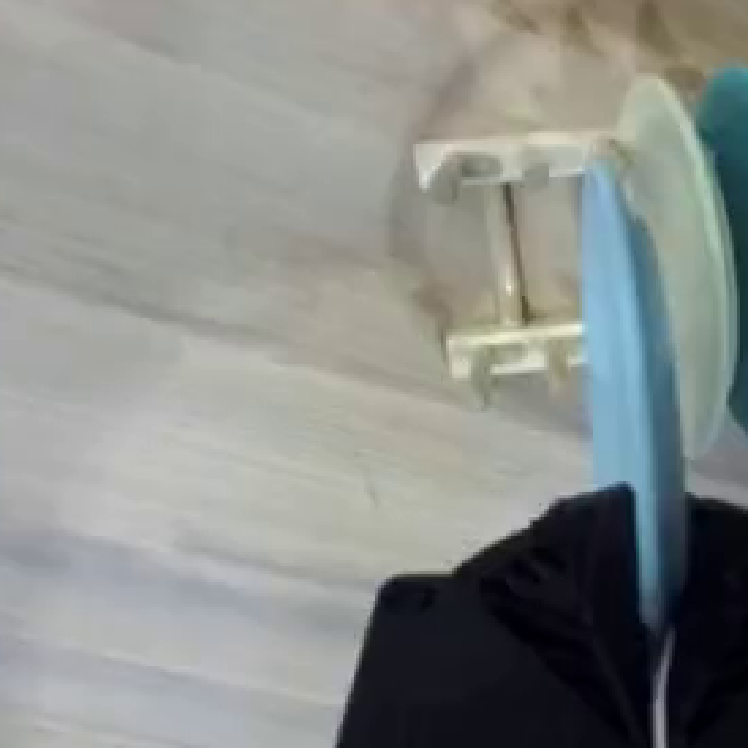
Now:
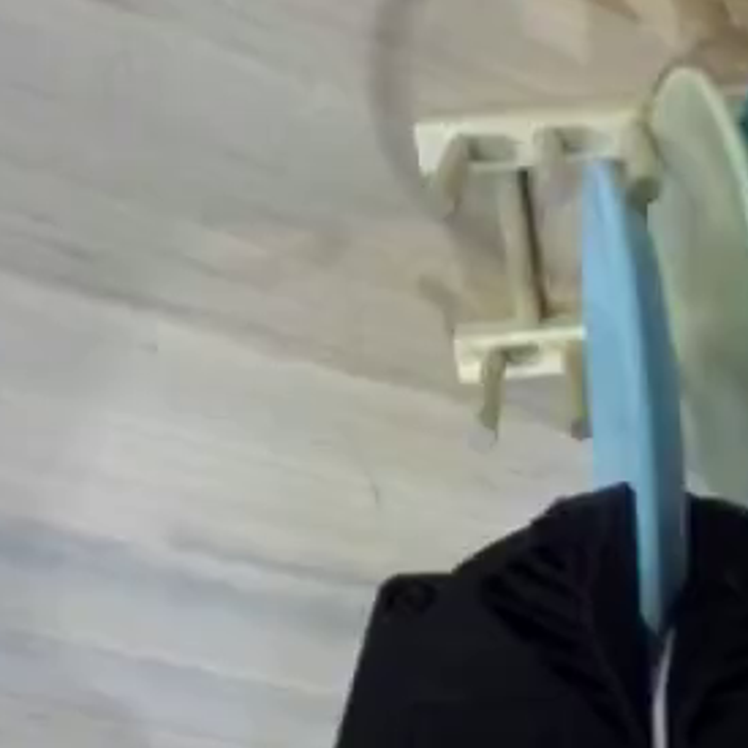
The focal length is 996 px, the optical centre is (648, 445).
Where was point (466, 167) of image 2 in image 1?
[458, 181]
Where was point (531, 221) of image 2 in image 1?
[514, 232]
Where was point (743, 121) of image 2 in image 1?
[697, 123]
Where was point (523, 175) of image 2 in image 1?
[508, 189]
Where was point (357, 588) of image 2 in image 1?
[355, 590]
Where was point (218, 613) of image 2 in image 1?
[221, 618]
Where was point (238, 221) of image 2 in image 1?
[254, 239]
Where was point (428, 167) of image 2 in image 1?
[425, 180]
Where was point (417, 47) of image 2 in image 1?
[415, 85]
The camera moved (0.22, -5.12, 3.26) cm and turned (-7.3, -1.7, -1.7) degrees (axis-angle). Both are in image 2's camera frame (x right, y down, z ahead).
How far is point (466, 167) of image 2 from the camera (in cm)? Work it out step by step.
In image 1: (458, 181)
Lens distortion: small
Corrected for the turn = (458, 181) rotated by (7.3, 1.7, 1.7) degrees = (491, 36)
Disparity in y = 36 - 167 = -131 px
Pixels from centre = 36 - 445 = -409 px
Depth = (focal length * move down - pixels from centre * move ahead) / disparity = (996 * (-5.12) - (-409) * 3.26) / (-131) = (-5099.52 - (-1333.34)) / (-131) = -3766.18 / (-131) = 28.7 cm
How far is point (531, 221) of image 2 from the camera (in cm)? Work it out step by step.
In image 1: (514, 232)
Lens distortion: small
Corrected for the turn = (514, 232) rotated by (7.3, 1.7, 1.7) degrees = (548, 92)
Disparity in y = 92 - 221 = -129 px
Pixels from centre = 92 - 445 = -353 px
Depth = (focal length * move down - pixels from centre * move ahead) / disparity = (996 * (-5.12) - (-353) * 3.26) / (-129) = (-5099.52 - (-1150.78)) / (-129) = -3948.74 / (-129) = 30.6 cm
